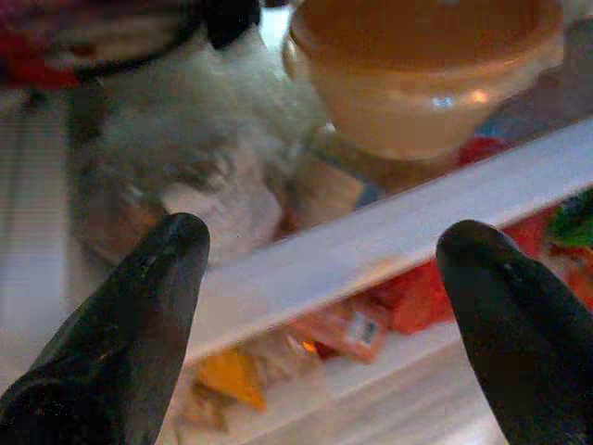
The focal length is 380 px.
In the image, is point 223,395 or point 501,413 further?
point 223,395

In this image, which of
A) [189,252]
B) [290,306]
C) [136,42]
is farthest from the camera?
[136,42]

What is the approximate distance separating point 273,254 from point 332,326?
0.180 m

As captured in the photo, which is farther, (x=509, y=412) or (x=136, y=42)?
(x=136, y=42)

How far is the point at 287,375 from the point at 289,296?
21.6 cm

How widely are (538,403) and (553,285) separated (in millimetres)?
21

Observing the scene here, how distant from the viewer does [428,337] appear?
35.9cm

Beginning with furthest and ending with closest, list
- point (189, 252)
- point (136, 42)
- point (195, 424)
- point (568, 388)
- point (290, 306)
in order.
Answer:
point (195, 424) > point (136, 42) > point (290, 306) > point (189, 252) > point (568, 388)

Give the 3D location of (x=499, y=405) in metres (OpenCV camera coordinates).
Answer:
(0.041, 0.037, 0.076)

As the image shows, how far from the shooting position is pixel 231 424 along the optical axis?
12.52 inches

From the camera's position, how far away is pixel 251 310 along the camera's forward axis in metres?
0.143

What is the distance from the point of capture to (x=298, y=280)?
0.148 metres

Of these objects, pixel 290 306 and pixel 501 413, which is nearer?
pixel 501 413

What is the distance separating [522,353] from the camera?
6.8 cm

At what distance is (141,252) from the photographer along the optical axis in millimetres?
79

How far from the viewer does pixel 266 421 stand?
32.3 cm

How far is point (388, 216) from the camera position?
0.531 ft

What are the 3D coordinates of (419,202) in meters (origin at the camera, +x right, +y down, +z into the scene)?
(0.052, -0.008, 0.166)

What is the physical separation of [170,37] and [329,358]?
283 millimetres

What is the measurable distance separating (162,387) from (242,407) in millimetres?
280

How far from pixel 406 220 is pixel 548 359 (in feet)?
0.337

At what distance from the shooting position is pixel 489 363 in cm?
8.0

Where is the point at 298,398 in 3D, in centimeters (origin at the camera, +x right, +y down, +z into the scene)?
(-0.1, 15.6, 33.2)
